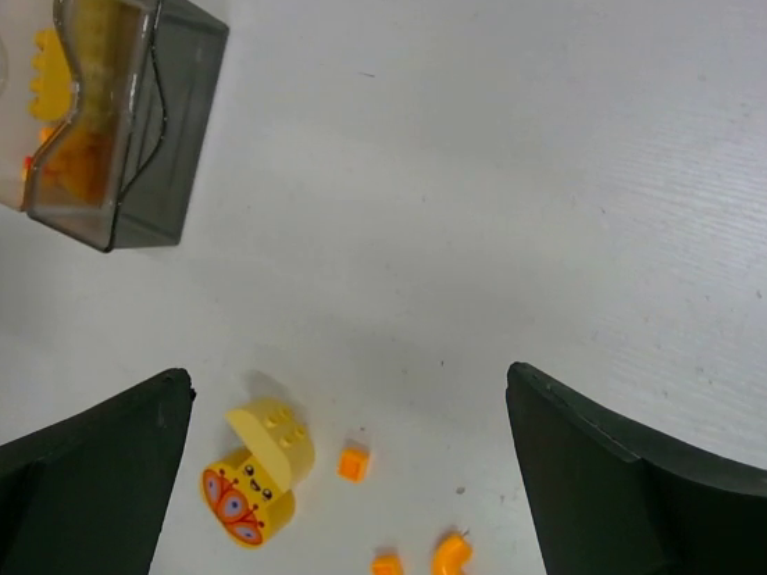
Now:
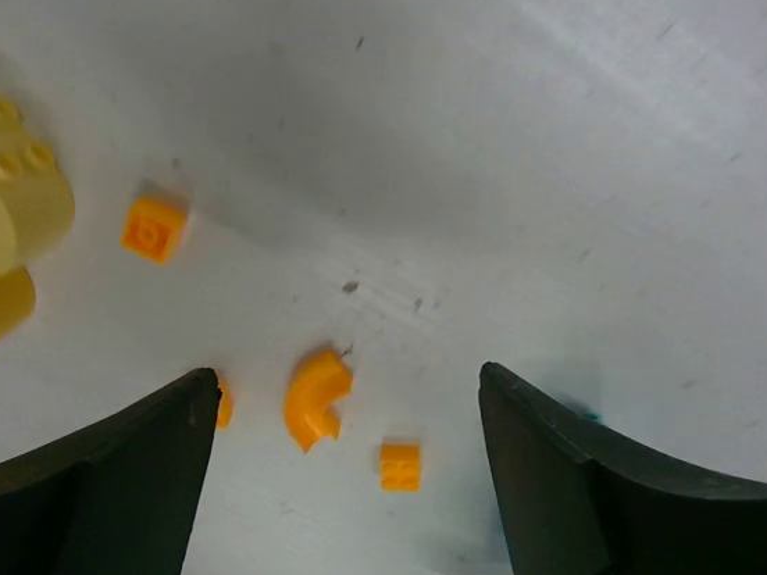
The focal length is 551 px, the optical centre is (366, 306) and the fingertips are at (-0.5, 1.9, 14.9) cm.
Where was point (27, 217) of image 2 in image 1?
[295, 463]
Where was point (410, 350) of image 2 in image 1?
[504, 530]
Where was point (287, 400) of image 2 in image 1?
[433, 567]
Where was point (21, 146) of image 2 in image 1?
[293, 429]
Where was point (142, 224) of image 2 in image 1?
[346, 462]
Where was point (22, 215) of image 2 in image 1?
[293, 462]
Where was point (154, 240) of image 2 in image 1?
[353, 470]
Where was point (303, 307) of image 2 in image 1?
[437, 504]
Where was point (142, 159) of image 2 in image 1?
[346, 428]
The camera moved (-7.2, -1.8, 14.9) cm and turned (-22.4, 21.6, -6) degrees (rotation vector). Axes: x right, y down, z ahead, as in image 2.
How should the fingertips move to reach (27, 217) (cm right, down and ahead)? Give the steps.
Match in image 1: (295, 463)
Lens distortion: small, but there's too little parallax to triangulate reliably
Depth ≈ 16.4 cm
Right of the camera = (x - centre x) · depth / focal length = (27 - 366) · 16.4 / 551 = -10.1 cm
Down from the camera = (y - centre y) · depth / focal length = (217 - 306) · 16.4 / 551 = -2.6 cm
From the fingertips = (right, down, depth) - fingertips = (-10.1, -2.6, 16.4) - (-0.5, 1.9, 14.9) = (-9.6, -4.5, 1.5) cm
If I closed now, would that point be between the fingertips? no
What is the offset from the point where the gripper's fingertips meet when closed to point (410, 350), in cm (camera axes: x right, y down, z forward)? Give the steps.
Match in image 1: (504, 530)
Lens distortion: small
Without the rotation = (504, 530) rotated by (22.4, -21.6, 6) degrees = (277, 301)
Parallax in x = 277 - 410 = -133 px
Pixels from centre = 277 - 366 = -89 px
Depth = (focal length · move right - pixels from centre · move ahead) / parallax = (551 · (-7.2) - (-89) · 14.9) / (-133) = (-3967.2 - (-1326.1)) / (-133) = -2641.1 / (-133) = 19.9 cm
Right of the camera = (x - centre x) · depth / focal length = (410 - 366) · 19.9 / 551 = 1.6 cm
Down from the camera = (y - centre y) · depth / focal length = (350 - 306) · 19.9 / 551 = 1.6 cm
From the fingertips = (right, down, depth) - fingertips = (1.6, 1.6, 19.9) - (-0.5, 1.9, 14.9) = (2.1, -0.3, 5.0) cm
If I closed now, would that point be between the fingertips? no
